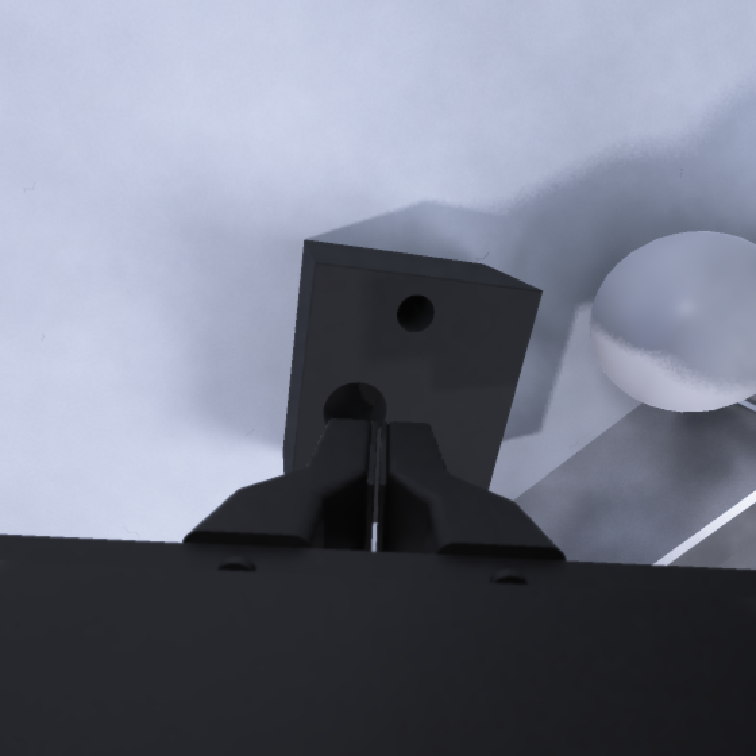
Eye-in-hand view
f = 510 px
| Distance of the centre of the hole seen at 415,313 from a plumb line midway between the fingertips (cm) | 3 |
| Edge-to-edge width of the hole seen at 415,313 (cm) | 1 |
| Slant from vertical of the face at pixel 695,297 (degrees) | 40 |
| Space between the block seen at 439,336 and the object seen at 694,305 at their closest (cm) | 4 |
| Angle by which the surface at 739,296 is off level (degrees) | 37 |
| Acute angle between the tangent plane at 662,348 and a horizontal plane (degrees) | 50 |
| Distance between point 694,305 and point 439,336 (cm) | 8 |
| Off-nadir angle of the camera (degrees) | 25 |
